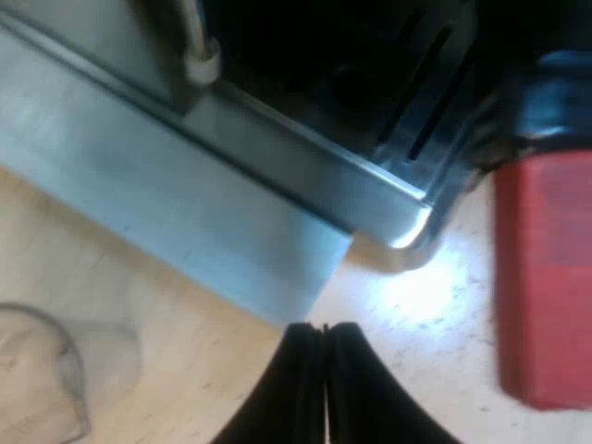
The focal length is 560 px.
how far away is the spot at x=408, y=302 from the camera in this shot
Tell me briefly.
=> I'd estimate 293 millimetres.
How far does the camera sit from the spot at x=294, y=284? Tell me briefly.
=> Approximately 239 millimetres.
Give the depth of the spot at x=162, y=270 relative to the camera. Tell me briefly.
=> Maybe 286 millimetres.
depth from camera for the spot at x=295, y=155
Tell me briefly.
=> 246 millimetres, roughly.
From the spot at x=294, y=284, how far is the spot at x=173, y=409? Tell me briefly.
=> Estimated: 95 millimetres.
